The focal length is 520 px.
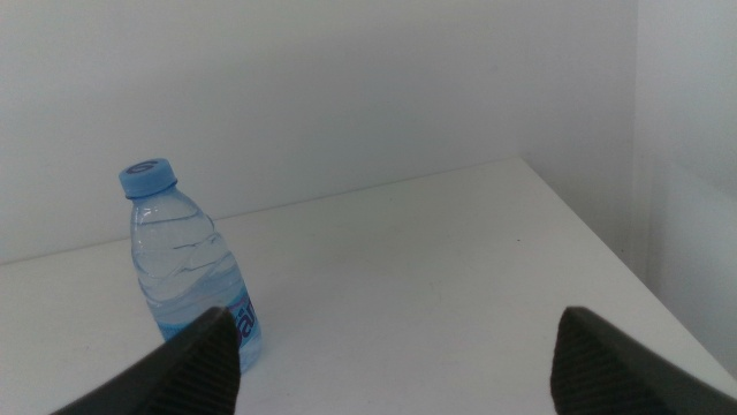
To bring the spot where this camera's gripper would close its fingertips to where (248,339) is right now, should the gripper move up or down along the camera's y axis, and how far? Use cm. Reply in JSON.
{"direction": "down", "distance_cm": 6.0}

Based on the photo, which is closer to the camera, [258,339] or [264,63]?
[258,339]

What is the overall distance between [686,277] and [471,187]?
0.856 feet

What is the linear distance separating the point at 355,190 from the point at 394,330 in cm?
28.3

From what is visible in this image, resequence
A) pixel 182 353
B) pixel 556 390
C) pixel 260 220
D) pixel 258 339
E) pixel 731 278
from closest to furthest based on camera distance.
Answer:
pixel 182 353 → pixel 556 390 → pixel 258 339 → pixel 731 278 → pixel 260 220

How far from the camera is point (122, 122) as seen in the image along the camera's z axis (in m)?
0.583

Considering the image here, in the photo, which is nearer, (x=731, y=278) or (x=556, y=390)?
(x=556, y=390)

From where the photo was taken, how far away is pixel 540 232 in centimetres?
47.2

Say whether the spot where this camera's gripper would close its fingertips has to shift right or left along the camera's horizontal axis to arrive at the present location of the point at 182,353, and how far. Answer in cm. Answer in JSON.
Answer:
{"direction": "left", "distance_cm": 3.9}

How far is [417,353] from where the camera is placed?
0.360 meters

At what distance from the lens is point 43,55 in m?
0.545

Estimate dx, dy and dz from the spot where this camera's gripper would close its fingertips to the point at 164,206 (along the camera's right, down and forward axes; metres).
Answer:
(-0.132, -0.034, 0.212)

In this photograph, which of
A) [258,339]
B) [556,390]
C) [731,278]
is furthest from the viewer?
[731,278]

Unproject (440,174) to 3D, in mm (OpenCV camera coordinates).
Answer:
(98, -44, 639)

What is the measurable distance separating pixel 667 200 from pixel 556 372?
573 mm

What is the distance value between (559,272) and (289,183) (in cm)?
34.0

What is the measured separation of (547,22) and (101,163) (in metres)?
0.526

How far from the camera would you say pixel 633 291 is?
1.226ft

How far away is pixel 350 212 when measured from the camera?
1.938 ft

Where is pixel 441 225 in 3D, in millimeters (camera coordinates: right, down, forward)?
(81, 15, 520)

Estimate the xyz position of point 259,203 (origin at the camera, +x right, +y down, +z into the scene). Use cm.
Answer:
(-12.5, -0.9, 64.2)

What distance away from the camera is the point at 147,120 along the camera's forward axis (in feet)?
1.919

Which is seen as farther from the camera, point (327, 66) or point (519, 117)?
point (519, 117)

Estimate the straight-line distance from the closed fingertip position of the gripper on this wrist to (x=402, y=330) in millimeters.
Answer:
274

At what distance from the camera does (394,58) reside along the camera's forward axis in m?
0.575

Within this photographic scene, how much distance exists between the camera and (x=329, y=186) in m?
0.640

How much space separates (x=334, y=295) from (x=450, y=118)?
27.9 centimetres
